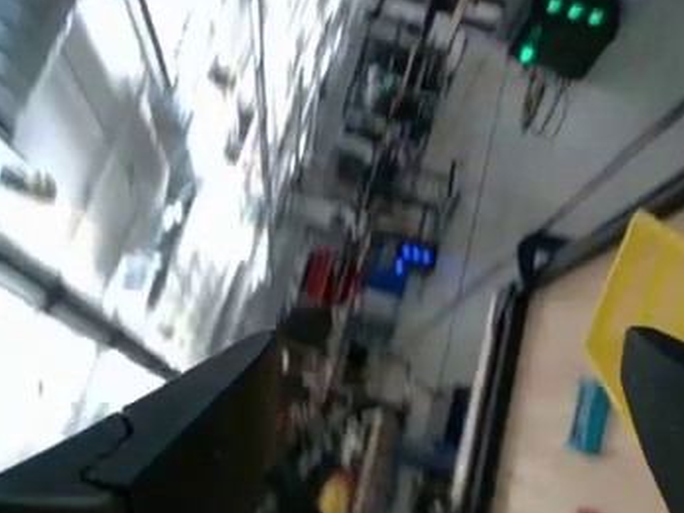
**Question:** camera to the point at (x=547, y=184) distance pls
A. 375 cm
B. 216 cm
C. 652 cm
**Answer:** A.

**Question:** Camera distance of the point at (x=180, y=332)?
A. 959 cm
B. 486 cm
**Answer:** B.

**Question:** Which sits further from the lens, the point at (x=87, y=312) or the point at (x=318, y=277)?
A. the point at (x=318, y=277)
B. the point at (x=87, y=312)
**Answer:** A.

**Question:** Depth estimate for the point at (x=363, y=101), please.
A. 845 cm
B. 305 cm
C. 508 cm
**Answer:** C.

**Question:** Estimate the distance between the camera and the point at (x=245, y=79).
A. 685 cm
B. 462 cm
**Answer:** B.

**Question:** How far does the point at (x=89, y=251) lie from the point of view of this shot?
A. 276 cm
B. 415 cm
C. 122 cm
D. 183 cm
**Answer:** B.

